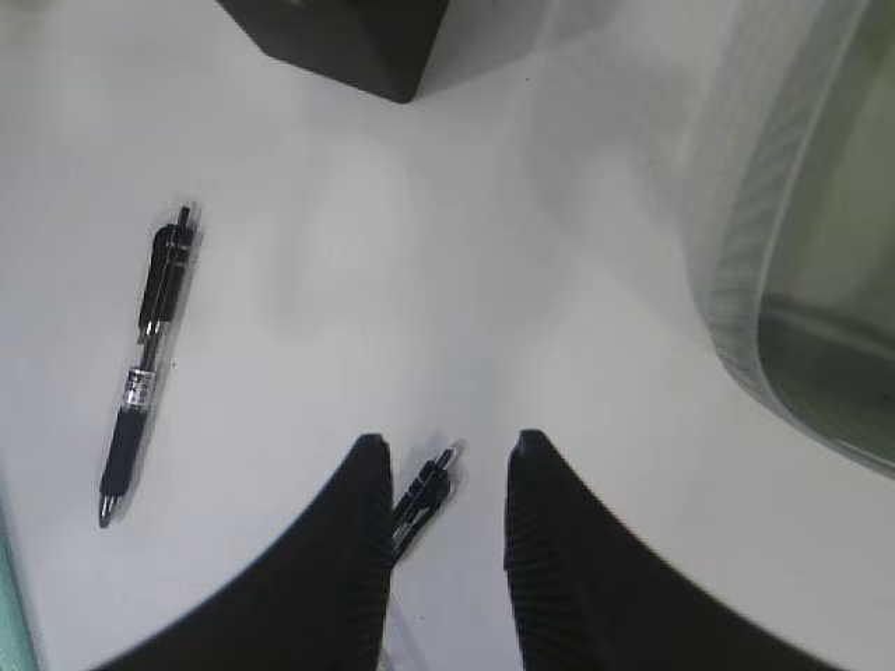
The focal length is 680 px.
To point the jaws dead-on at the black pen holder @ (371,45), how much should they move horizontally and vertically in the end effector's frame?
In the end effector's frame, pointing the fingers straight at the black pen holder @ (371,45) calls for a shift of 2.2 centimetres to the left and 5.8 centimetres up.
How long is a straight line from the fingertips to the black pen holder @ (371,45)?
Around 16.3 centimetres to the black pen holder @ (371,45).
